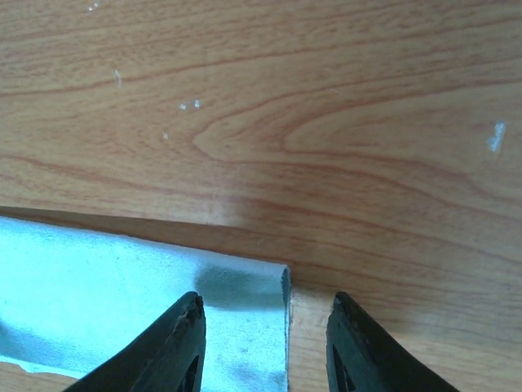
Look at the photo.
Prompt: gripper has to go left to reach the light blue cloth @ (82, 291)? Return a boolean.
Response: true

